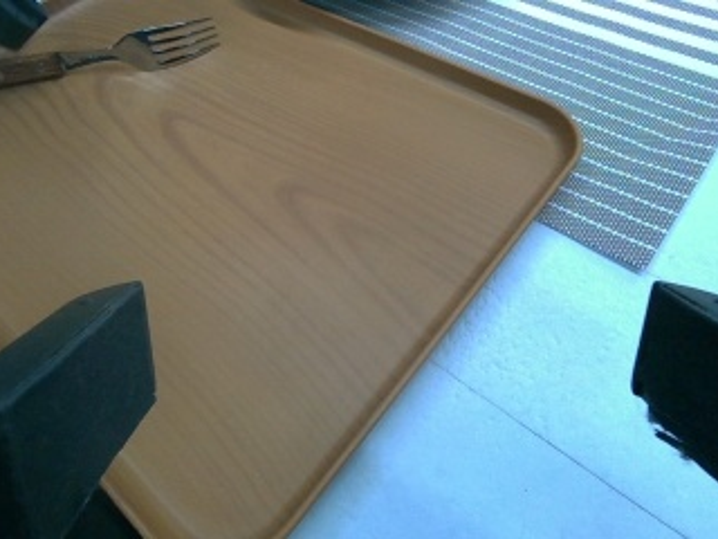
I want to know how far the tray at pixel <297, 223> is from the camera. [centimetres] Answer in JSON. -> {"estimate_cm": 23.7}
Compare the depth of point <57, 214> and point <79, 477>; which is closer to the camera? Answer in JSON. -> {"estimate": "point <79, 477>"}
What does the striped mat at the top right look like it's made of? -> It looks like a woven synthetic or textile material.
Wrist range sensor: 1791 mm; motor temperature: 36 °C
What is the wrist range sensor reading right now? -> It reads 1791 mm.
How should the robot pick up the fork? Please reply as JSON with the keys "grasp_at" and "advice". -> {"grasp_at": "handle", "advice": "Close the jaws gently across the handle and keep clear of the tines."}
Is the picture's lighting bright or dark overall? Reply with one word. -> Bright
